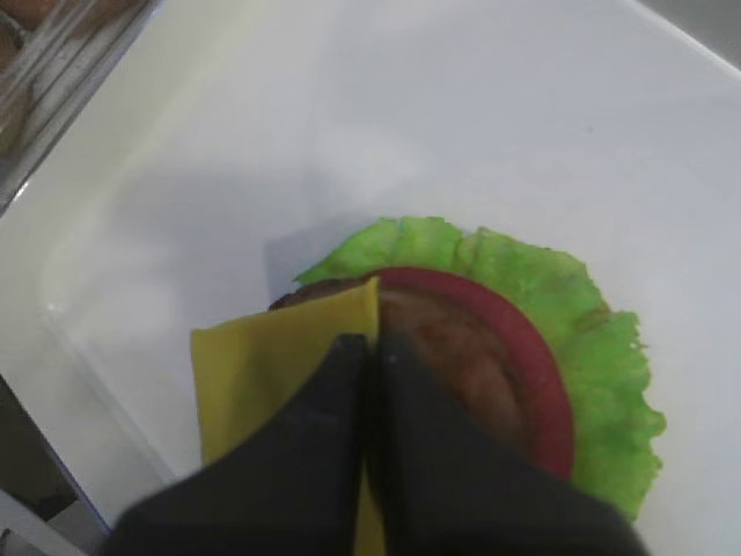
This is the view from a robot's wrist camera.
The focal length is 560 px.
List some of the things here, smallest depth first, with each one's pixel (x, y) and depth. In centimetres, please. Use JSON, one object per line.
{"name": "brown burger patty", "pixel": [453, 342], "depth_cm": 14.2}
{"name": "red tomato slice", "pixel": [551, 439], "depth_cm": 14.3}
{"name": "green lettuce leaf", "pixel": [603, 366], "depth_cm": 15.0}
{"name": "white tray", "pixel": [235, 144], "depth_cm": 21.9}
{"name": "clear plastic container", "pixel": [64, 55], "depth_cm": 23.3}

